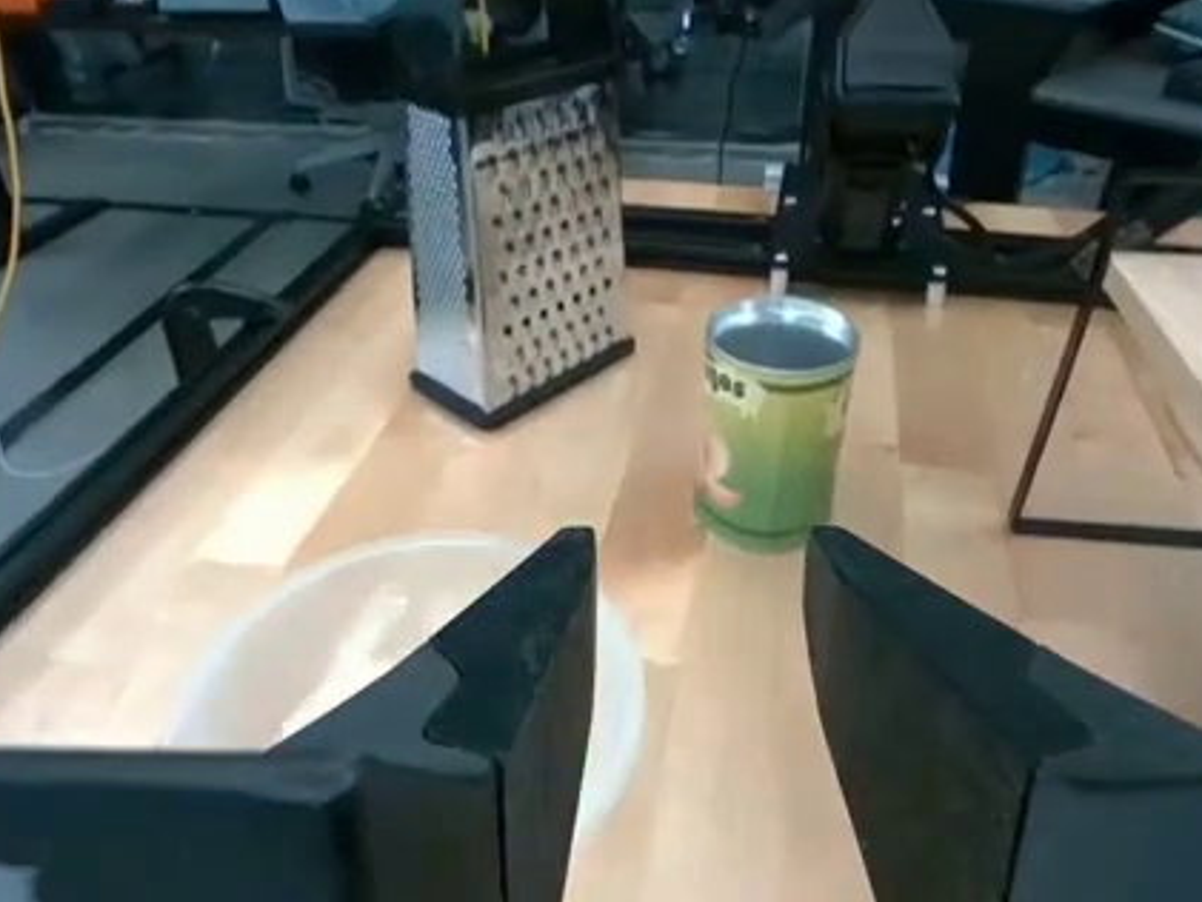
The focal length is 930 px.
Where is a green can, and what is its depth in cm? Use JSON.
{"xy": [783, 338], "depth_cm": 41.5}
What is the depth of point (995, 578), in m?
0.418
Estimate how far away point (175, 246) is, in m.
2.806
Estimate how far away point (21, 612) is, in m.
0.404
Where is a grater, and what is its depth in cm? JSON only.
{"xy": [509, 144], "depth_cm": 46.0}
